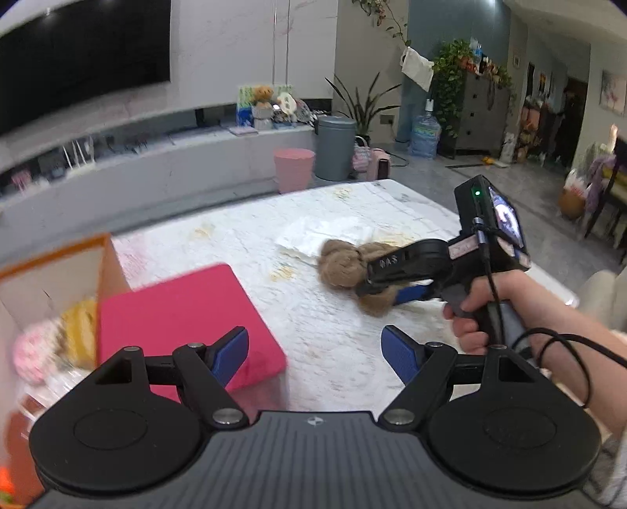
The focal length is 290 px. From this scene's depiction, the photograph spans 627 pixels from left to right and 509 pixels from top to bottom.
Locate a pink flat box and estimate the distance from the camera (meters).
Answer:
[176,313], 0.185 meters

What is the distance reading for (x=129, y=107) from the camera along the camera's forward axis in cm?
128.9

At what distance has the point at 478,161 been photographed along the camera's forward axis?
8.938 ft

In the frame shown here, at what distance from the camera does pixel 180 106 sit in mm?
1470

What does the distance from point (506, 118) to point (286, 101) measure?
289.0 centimetres

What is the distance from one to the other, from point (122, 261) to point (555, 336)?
558 mm

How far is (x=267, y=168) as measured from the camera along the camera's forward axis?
68.79 inches

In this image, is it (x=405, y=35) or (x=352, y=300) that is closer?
(x=352, y=300)

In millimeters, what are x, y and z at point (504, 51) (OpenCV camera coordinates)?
(2538, -2792, 2487)

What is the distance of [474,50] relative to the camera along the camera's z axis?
209.3 cm

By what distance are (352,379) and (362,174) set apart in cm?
178.5

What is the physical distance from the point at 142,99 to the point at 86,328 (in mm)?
1662

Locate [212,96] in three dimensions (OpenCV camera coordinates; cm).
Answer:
(-62.8, -103.1, 153.6)

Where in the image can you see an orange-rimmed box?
(58,270)

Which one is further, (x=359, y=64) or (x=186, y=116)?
(x=359, y=64)

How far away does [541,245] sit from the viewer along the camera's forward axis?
1.350 meters

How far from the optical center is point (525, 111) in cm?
338.2

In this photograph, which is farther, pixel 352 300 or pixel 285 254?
pixel 285 254

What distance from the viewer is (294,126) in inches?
69.21
